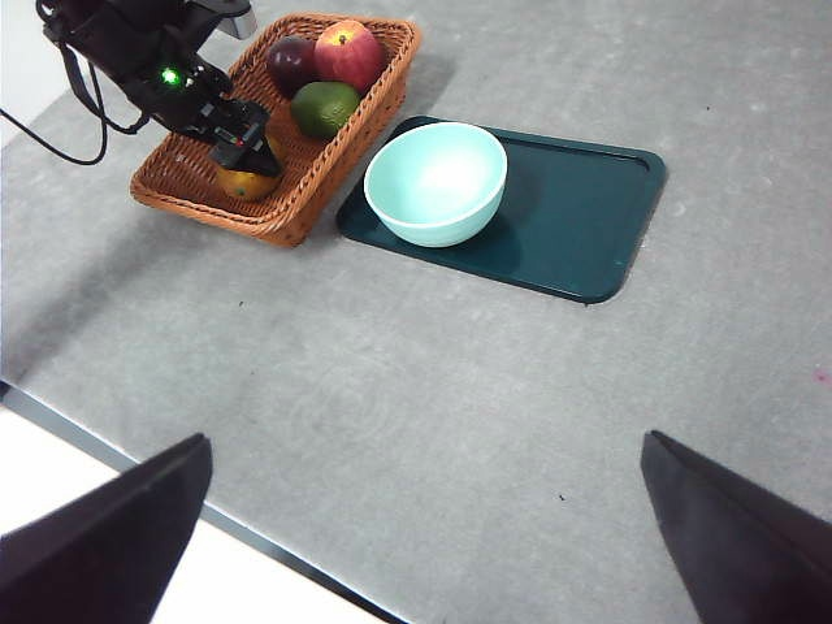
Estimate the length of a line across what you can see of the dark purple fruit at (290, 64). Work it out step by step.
Real span ≈ 5.4 cm
Opposite edges: (272, 78), (313, 48)
Apparent span = √((313 - 272)² + (78 - 48)²) = 51 px
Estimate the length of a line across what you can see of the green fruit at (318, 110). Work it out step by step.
Real span ≈ 6.0 cm
Opposite edges: (303, 131), (340, 82)
Apparent span = √((340 - 303)² + (131 - 82)²) = 61 px
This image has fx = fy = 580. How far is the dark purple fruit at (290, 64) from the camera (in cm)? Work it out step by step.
Depth = focal length · real span / apparent span = 580 · 5.4 / 51 = 61.4 cm
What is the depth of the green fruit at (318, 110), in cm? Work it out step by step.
Depth = focal length · real span / apparent span = 580 · 6.0 / 61 = 57.0 cm
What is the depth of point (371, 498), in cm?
40.6
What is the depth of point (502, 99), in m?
0.604
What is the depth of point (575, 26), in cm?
64.3
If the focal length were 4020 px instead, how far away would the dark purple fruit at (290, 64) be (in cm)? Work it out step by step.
Depth = focal length · real span / apparent span = 4020 · 5.4 / 51 = 425.6 cm
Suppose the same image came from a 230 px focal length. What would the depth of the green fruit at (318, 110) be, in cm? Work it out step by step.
Depth = focal length · real span / apparent span = 230 · 6.0 / 61 = 22.6 cm
